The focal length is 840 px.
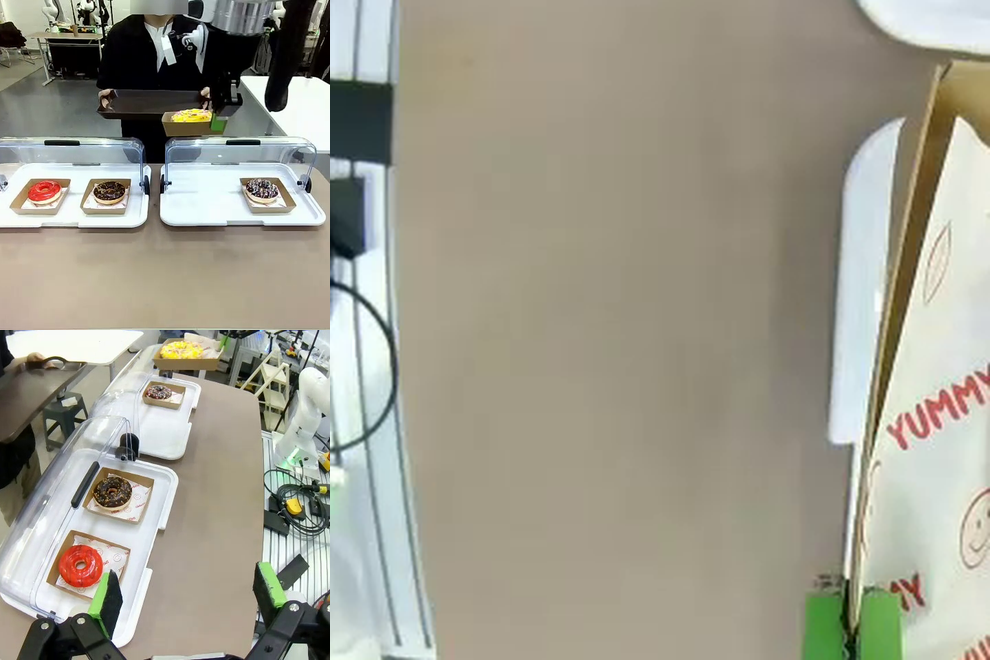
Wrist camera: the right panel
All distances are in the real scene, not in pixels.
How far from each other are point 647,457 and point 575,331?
8.5 cm

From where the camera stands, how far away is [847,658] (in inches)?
4.99

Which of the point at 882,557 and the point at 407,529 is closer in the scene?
the point at 882,557

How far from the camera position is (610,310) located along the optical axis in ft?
1.53

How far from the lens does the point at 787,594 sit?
49.8cm

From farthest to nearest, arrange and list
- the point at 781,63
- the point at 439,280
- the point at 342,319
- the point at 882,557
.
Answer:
the point at 342,319 > the point at 439,280 > the point at 781,63 > the point at 882,557

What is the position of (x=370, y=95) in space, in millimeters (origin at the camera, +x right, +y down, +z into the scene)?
(-219, -176, 585)

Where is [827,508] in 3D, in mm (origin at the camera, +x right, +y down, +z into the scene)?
(99, 107, 483)

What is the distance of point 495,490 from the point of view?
19.61 inches

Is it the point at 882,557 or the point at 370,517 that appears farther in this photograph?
the point at 370,517

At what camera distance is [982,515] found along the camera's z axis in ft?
0.53

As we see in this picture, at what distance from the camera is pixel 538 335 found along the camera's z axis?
47.4 centimetres

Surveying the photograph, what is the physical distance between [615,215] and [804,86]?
12.3cm

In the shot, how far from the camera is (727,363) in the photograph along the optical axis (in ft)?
1.54

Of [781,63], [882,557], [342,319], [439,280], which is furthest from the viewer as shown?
[342,319]

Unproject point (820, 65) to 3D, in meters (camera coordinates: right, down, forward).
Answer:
(0.081, -0.143, 0.427)

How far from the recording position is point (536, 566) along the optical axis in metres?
0.51

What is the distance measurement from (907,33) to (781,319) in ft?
0.56

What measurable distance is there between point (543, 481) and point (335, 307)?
261 mm

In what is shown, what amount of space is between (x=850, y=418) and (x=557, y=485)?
0.18 metres

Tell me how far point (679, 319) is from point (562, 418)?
0.09 m

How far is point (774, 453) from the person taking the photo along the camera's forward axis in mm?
477

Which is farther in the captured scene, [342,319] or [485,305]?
[342,319]
